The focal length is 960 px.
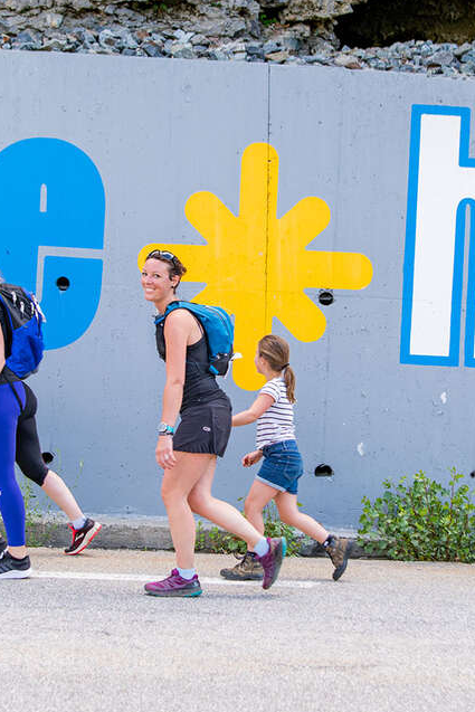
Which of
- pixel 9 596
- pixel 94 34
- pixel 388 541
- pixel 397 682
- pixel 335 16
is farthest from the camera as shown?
pixel 335 16

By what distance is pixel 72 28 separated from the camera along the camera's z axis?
401 inches

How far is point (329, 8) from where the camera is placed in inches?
424

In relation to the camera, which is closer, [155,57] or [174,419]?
[174,419]

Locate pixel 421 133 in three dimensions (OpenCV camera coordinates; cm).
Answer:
(135, -163, 699)

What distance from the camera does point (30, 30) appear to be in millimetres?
10099

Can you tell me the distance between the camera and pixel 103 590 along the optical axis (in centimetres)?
508

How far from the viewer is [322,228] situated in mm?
6967

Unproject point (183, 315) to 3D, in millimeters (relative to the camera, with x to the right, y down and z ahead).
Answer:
(-276, -207, 4914)

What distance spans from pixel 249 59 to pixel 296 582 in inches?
180

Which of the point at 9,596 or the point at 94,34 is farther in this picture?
the point at 94,34

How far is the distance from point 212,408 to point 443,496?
8.39 ft

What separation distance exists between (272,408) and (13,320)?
163 centimetres

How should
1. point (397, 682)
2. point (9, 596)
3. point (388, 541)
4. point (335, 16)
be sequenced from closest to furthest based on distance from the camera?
point (397, 682) → point (9, 596) → point (388, 541) → point (335, 16)

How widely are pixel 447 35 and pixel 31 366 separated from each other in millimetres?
8865

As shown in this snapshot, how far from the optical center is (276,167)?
22.9 feet

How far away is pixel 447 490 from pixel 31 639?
3623 mm

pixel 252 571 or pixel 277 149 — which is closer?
pixel 252 571

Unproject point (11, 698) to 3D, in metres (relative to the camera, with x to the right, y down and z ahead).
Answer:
(-0.78, 1.18, 3.31)

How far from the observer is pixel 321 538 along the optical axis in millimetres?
5744

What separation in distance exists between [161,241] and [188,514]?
2590 millimetres

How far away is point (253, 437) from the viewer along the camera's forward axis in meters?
6.96

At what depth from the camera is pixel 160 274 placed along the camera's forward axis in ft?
16.4
